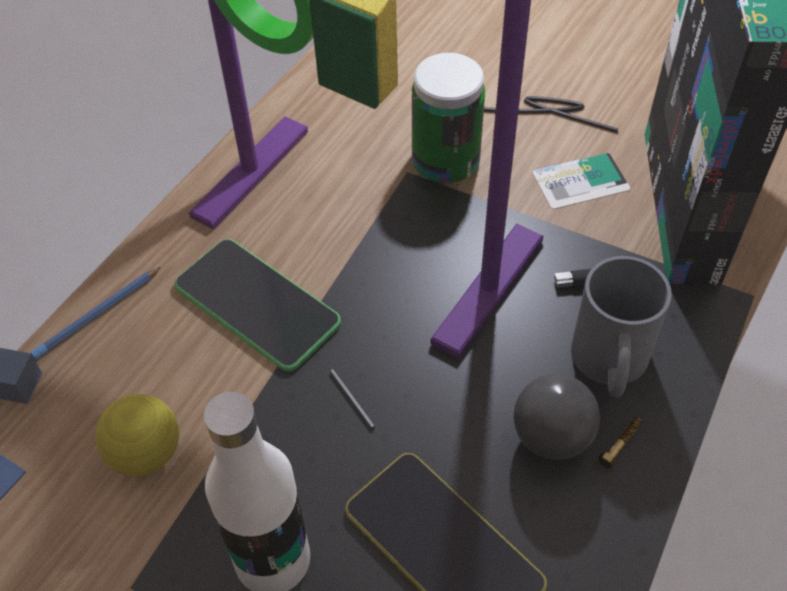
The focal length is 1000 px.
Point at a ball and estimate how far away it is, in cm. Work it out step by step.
Location: (137, 435)
Opposite edges: (95, 435), (178, 435)
Apparent size = 178 - 95 = 83 px
Real size ≈ 6.5 cm
Depth = focal length × real size / apparent size = 1000 × 6.5 / 83 = 78.3 cm
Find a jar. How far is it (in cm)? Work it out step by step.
Location: (447, 117)
Opposite edges: (448, 53), (448, 182)
Apparent size = 182 - 53 = 129 px
Real size ≈ 12.8 cm
Depth = focal length × real size / apparent size = 1000 × 12.8 / 129 = 99.2 cm
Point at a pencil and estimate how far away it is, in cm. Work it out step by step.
Location: (92, 314)
Opposite edges: (33, 355), (160, 268)
Apparent size = √((160 - 33)² + (355 - 268)²) = 154 px
Real size ≈ 14.1 cm
Depth = focal length × real size / apparent size = 1000 × 14.1 / 154 = 91.6 cm
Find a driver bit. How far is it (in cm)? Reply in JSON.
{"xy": [352, 399], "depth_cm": 87.1}
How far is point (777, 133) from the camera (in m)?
0.783
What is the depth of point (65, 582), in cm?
78.3
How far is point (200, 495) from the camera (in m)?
0.824
